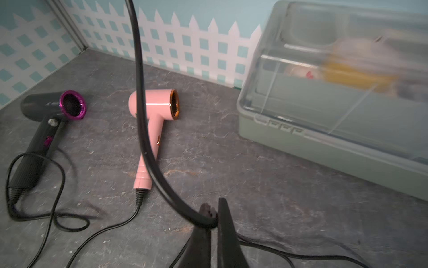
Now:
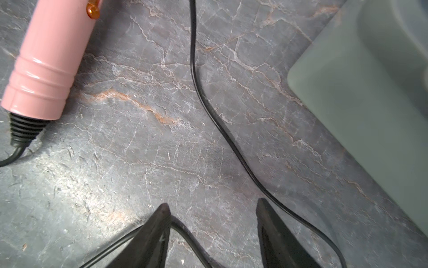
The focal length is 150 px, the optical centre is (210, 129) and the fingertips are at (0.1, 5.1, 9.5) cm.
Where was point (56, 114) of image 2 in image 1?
[150, 186]
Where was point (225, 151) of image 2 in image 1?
[226, 176]
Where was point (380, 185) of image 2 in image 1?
[313, 161]
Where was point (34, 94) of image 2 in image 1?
[144, 178]
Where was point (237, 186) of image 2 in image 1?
[239, 190]
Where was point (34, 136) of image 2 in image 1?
[142, 200]
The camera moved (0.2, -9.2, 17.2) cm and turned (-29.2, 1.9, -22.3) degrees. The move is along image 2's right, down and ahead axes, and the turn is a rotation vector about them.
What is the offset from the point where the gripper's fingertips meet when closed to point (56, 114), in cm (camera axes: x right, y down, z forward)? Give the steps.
Same point in image 1: (150, 186)
Lens distortion: small
With the camera's turn undone = (150, 186) rotated by (29.2, -1.9, 22.3) degrees = (143, 81)
Disparity in x = 143 - 56 = 87 px
Pixels from centre = 143 - 210 = -67 px
Depth = (focal length * move right - pixels from centre * move ahead) / disparity = (150 * 0.2 - (-67) * 17.2) / 87 = (30 - (-1152.4)) / 87 = 1182.4 / 87 = 13.6 cm
Right of the camera = (x - centre x) * depth / focal length = (56 - 210) * 13.6 / 150 = -14.0 cm
Down from the camera = (y - centre y) * depth / focal length = (114 - 129) * 13.6 / 150 = -1.4 cm
Offset = (right, down, depth) - fingertips = (-14.0, -1.4, 13.6) - (0.1, 5.1, 9.5) = (-14.1, -6.5, 4.1) cm
Would closing now pinch that exact spot? no
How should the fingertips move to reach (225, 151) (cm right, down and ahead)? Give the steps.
Same point in image 1: (226, 176)
Lens distortion: small, but non-square pixels can throw off triangulation
Estimated depth ≈ 16.3 cm
Right of the camera ≈ 1.7 cm
Down from the camera ≈ 2.2 cm
Offset = (right, down, depth) - fingertips = (1.7, 2.2, 16.3) - (0.1, 5.1, 9.5) = (1.6, -2.9, 6.8) cm
Would closing now pinch that exact spot? no
